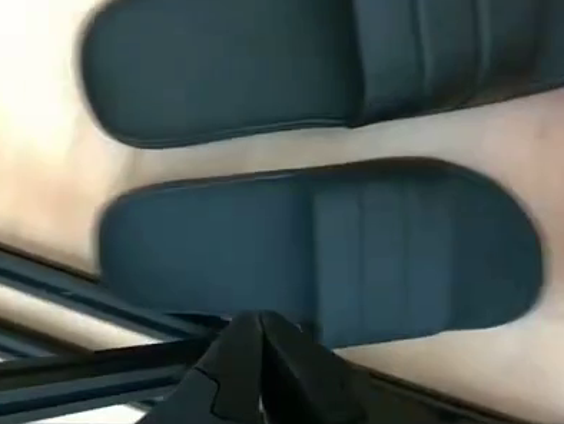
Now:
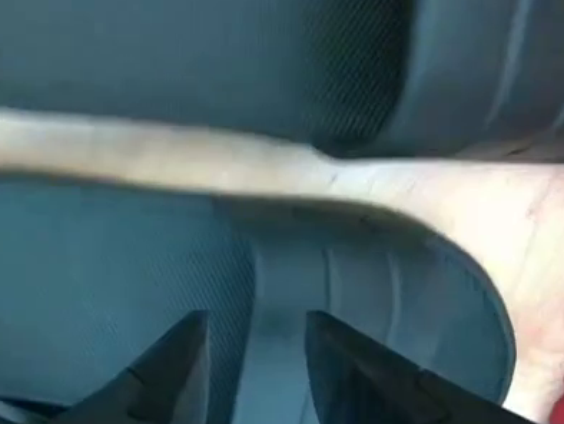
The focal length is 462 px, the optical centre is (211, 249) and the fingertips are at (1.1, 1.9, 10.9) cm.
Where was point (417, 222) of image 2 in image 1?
[438, 161]
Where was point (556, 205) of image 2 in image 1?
[561, 123]
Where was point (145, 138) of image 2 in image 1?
[252, 145]
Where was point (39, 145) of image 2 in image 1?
[193, 163]
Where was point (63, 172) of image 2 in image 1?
[209, 176]
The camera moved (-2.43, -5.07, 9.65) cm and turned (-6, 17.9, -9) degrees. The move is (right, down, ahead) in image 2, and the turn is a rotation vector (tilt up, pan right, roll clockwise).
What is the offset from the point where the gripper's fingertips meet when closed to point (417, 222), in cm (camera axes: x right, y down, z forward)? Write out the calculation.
Same point in image 1: (438, 161)
Lens distortion: small
With the camera's turn undone = (438, 161) rotated by (6, -17.9, 9) degrees = (295, 144)
Disparity in x = 295 - 417 = -122 px
Pixels from centre = 295 - 211 = 84 px
Depth = (focal length * move right - pixels from centre * move ahead) / disparity = (462 * (-2.43) - 84 * 9.65) / (-122) = (-1122.66 - 810.6) / (-122) = -1933.26 / (-122) = 15.8 cm
Right of the camera = (x - centre x) * depth / focal length = (417 - 211) * 15.8 / 462 = 7.0 cm
Down from the camera = (y - centre y) * depth / focal length = (222 - 249) * 15.8 / 462 = -0.9 cm
Offset = (right, down, depth) - fingertips = (7.0, -0.9, 15.8) - (1.1, 1.9, 10.9) = (5.9, -2.8, 4.9) cm
Between the fingers? no
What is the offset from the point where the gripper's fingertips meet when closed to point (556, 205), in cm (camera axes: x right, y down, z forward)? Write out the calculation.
Same point in image 1: (561, 123)
Lens distortion: small
With the camera's turn undone = (561, 123) rotated by (6, -17.9, 9) degrees = (394, 134)
Disparity in x = 394 - 556 = -162 px
Pixels from centre = 394 - 211 = 183 px
Depth = (focal length * move right - pixels from centre * move ahead) / disparity = (462 * (-2.43) - 183 * 9.65) / (-162) = (-1122.66 - 1765.95) / (-162) = -2888.61 / (-162) = 17.8 cm
Right of the camera ≈ 13.5 cm
Down from the camera ≈ -1.7 cm
Offset = (right, down, depth) - fingertips = (13.5, -1.7, 17.8) - (1.1, 1.9, 10.9) = (12.4, -3.6, 6.9) cm
Between the fingers? no
